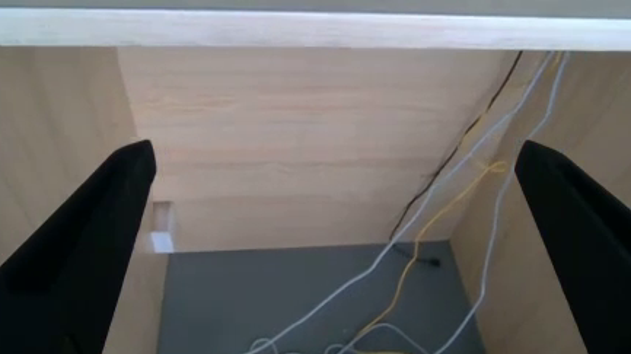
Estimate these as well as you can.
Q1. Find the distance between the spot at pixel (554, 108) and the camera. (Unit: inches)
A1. 33.5

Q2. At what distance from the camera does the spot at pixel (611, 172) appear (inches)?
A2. 29.1

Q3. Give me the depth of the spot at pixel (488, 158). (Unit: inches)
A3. 40.7

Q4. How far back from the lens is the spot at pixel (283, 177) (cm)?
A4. 102.8

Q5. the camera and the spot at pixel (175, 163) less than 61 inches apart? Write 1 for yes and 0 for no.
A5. 1

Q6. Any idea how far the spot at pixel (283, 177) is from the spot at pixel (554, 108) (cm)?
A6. 53.6

